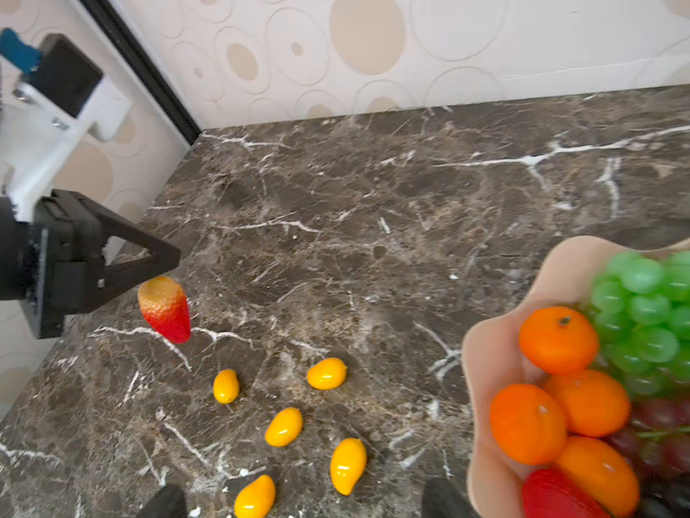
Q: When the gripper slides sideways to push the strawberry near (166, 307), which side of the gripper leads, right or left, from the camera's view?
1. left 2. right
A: 1
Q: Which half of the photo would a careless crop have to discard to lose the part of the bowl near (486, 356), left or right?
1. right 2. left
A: 1
